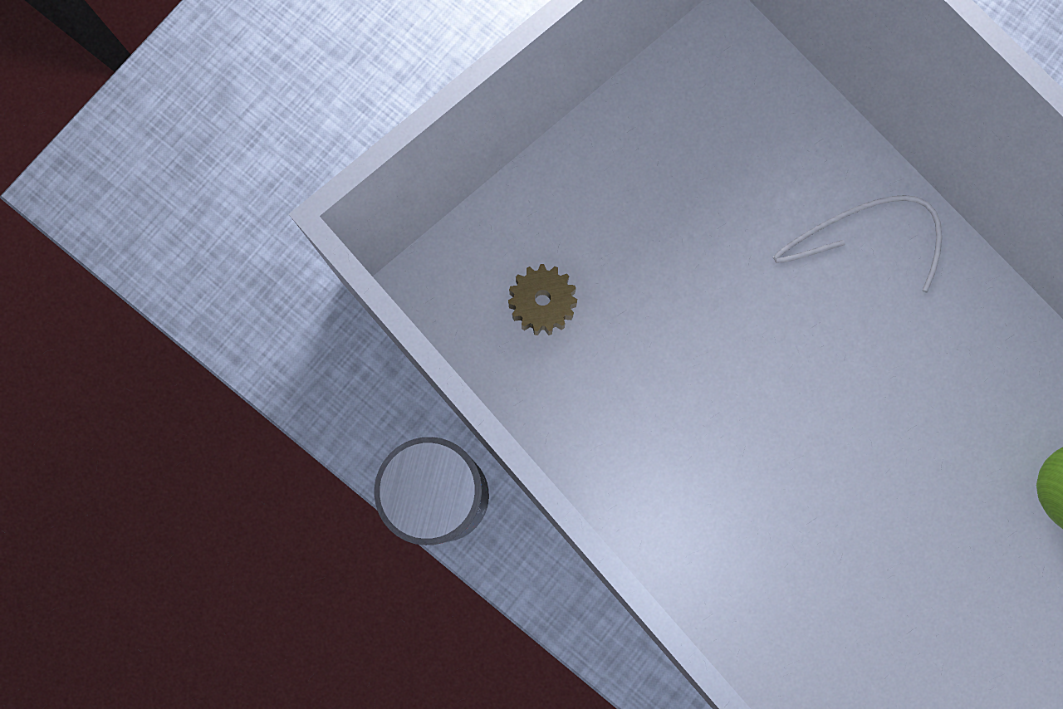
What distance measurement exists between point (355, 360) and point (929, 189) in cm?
45.5

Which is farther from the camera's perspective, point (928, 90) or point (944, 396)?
point (944, 396)

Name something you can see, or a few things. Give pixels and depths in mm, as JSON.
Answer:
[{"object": "gear", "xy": [547, 288], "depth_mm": 744}]

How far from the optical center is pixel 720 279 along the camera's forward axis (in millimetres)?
762

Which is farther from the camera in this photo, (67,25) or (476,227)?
(67,25)

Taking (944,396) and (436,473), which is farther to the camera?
(944,396)

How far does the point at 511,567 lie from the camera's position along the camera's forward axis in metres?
0.73

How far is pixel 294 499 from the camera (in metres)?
1.65

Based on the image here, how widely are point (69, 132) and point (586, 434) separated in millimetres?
462

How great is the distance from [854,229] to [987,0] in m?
0.22

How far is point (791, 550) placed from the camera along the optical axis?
729 millimetres

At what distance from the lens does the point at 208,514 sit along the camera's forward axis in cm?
164.4

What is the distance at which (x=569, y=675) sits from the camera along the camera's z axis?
63.11 inches

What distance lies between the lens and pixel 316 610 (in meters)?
1.62

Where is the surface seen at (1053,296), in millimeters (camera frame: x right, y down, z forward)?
(385, -43, 747)

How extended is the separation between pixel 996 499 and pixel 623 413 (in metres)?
0.28

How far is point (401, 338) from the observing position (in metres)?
0.58

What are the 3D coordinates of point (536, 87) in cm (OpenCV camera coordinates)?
(0.4, -18.1, 68.7)
